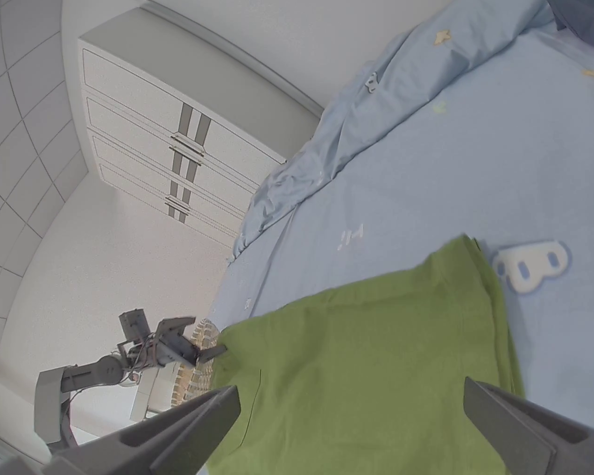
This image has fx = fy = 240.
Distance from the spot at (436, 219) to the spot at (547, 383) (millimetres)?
160 mm
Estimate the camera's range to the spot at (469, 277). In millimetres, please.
127 mm
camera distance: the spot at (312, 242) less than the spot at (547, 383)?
nope
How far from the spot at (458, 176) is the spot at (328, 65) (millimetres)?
1453 mm
